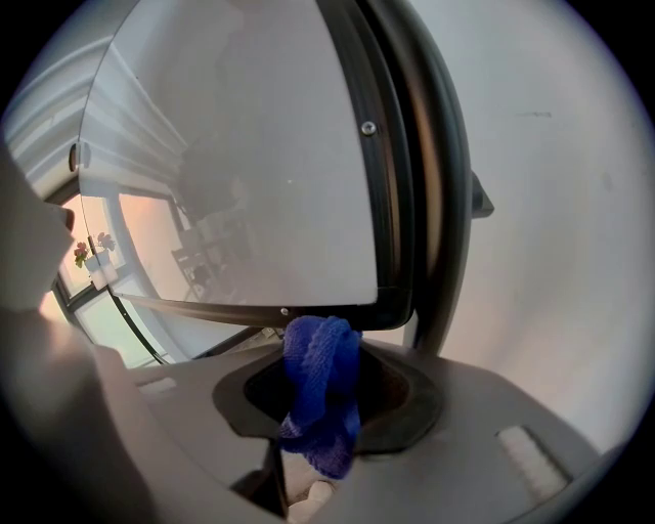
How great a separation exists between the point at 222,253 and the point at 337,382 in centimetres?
10.7

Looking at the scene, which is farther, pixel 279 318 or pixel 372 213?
pixel 279 318

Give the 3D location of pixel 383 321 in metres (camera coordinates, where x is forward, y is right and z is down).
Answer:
(0.104, 0.040, 0.045)

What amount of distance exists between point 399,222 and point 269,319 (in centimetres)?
10.7

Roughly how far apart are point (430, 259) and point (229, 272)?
4.83 inches

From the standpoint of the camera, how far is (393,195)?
0.060 m

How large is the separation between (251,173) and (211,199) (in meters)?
0.034

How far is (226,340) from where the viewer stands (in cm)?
112.2

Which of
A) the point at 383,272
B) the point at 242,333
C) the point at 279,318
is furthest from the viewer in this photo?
the point at 242,333

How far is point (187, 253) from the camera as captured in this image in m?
0.100

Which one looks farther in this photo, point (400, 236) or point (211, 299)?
point (211, 299)

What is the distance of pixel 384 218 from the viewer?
65mm

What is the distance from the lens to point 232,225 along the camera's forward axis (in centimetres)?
8.2

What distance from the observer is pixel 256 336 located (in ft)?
4.092

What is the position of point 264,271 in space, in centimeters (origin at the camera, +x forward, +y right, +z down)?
(9.1, -3.9, 0.7)

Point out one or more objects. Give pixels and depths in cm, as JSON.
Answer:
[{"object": "bunched blue cloth", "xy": [319, 394], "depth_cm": 6.2}]

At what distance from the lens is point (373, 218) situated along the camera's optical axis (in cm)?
6.6

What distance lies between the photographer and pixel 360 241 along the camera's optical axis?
72 millimetres
